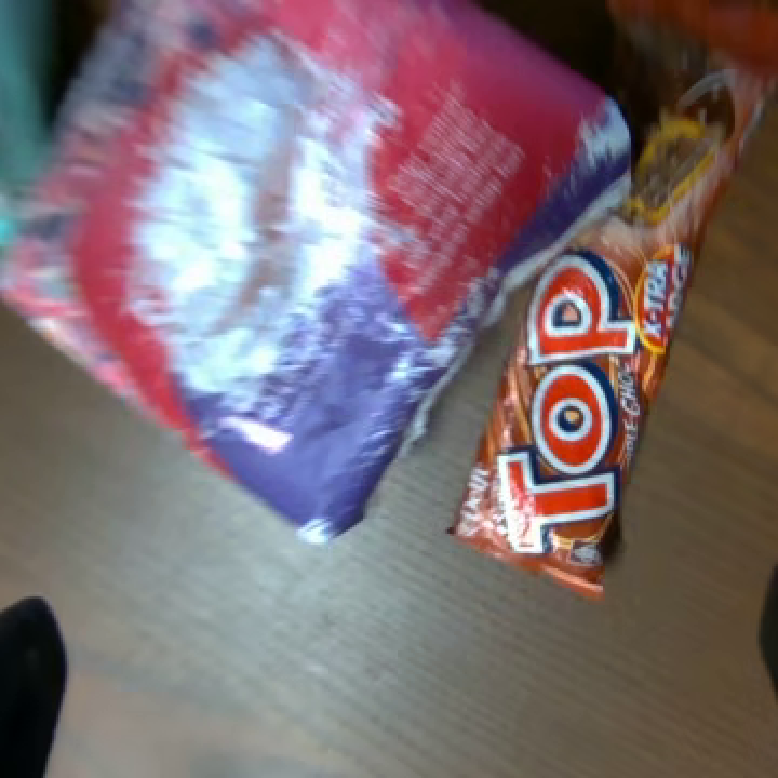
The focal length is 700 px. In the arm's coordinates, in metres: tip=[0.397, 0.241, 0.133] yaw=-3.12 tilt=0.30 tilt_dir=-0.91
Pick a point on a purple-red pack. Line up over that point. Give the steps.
Purple-red pack: pixel (338, 158)
Spot straight below the gripper: (471, 416)
Offset right in the image: about -0.025 m
Offset up in the image: about 0.073 m
Image right, in the arm's axes = (cos(yaw), sin(yaw)) = (cos(-3.12), sin(-3.12)) = (-1.000, -0.022)
Image up, in the arm's axes = (-sin(yaw), cos(yaw)) = (0.022, -1.000)
Move = offset right * image right + offset up * image up = -0.025 * (-1.000, -0.022) + 0.073 * (0.022, -1.000) = (0.027, -0.072) m
Target = tip + move = (0.397, 0.241) + (0.027, -0.072) = (0.424, 0.169) m
Distance to move = sqrt(0.027^2 + (-0.072)^2) = 0.077 m
Lined up before moving (within 0.02 m)? 0.077 >= 0.02, so no
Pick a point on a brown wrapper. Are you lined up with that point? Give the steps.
Brown wrapper: pixel (703, 65)
Spot straight below the gripper: (471, 416)
Offset right in the image: about 0.059 m
Offset up in the image: about 0.100 m
Image right, in the arm's axes = (cos(yaw), sin(yaw)) = (cos(-3.12), sin(-3.12)) = (-1.000, -0.022)
Image up, in the arm's axes = (-sin(yaw), cos(yaw)) = (0.022, -1.000)
Move = offset right * image right + offset up * image up = 0.059 * (-1.000, -0.022) + 0.100 * (0.022, -1.000) = (-0.057, -0.101) m
Target = tip + move = (0.397, 0.241) + (-0.057, -0.101) = (0.340, 0.140) m
Distance to move = sqrt((-0.057)^2 + (-0.101)^2) = 0.116 m
Lined up (within 0.02 m)? 0.116 >= 0.02, so no
